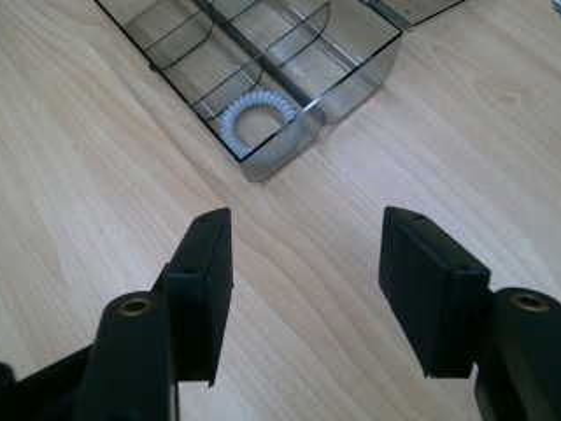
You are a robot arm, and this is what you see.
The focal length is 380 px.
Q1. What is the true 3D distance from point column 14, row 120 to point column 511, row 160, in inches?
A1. roughly 13.8 in

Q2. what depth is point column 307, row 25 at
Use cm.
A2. roughly 27.1 cm

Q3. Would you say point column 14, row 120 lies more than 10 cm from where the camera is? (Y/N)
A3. Y

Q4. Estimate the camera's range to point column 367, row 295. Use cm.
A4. roughly 22.2 cm

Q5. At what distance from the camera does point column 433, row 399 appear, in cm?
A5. roughly 20.3 cm

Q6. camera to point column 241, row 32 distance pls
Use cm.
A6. roughly 28.4 cm

